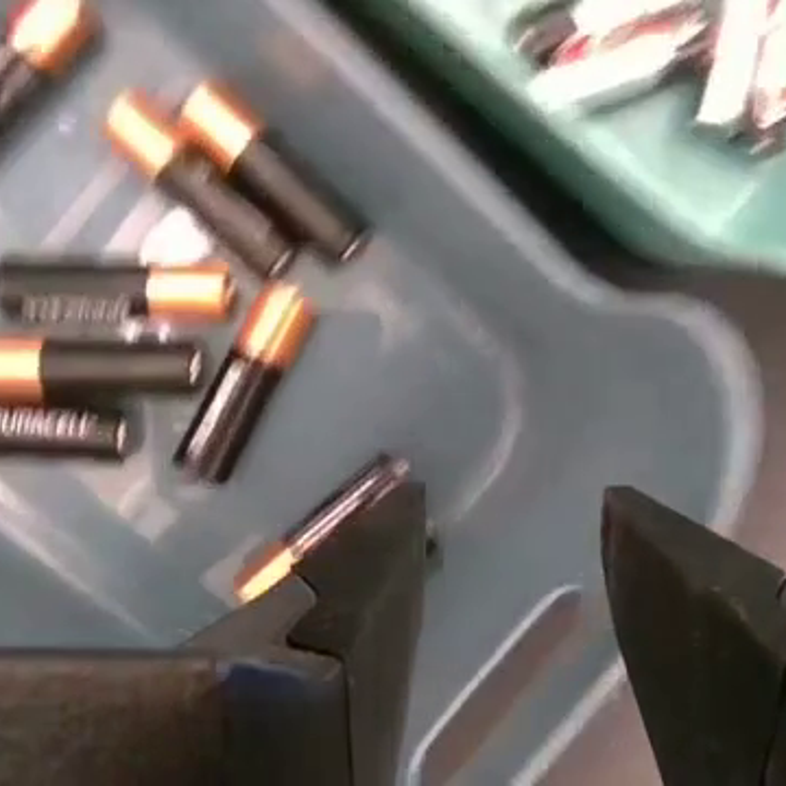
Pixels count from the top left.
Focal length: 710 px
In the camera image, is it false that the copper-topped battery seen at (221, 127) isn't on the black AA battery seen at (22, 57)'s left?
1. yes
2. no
2

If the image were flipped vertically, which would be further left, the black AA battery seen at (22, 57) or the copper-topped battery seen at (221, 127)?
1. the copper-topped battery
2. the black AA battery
2

